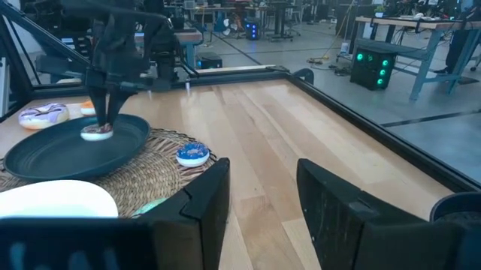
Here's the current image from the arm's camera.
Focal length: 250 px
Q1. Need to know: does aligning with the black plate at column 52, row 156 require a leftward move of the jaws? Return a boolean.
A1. true

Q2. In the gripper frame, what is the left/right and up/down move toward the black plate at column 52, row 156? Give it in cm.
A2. 29.8 centimeters to the left / 10.6 centimeters down

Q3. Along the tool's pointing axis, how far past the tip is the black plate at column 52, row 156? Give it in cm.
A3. approx. 24.3 centimeters

